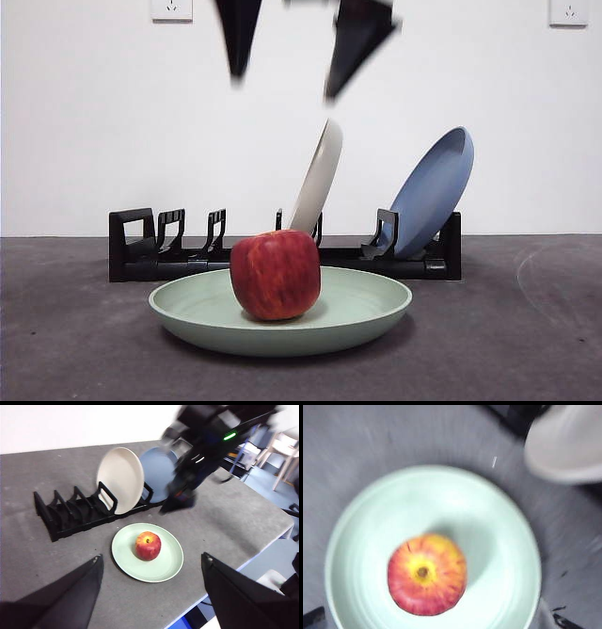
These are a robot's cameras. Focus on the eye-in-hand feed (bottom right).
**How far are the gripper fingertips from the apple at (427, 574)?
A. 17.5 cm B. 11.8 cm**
B

